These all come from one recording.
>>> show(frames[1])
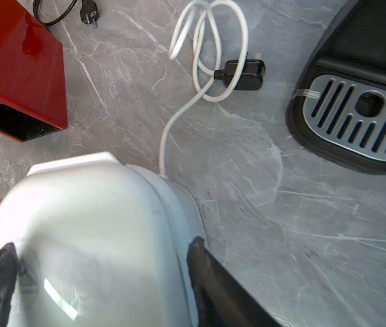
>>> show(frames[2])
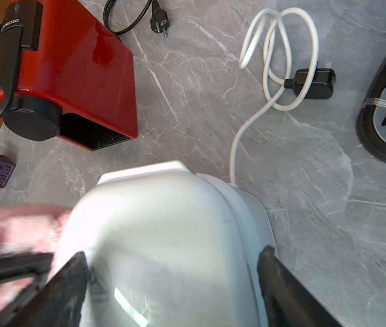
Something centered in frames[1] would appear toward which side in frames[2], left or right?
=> right
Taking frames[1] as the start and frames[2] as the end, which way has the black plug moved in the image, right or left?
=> right
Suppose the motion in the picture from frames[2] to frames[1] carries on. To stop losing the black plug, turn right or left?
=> left
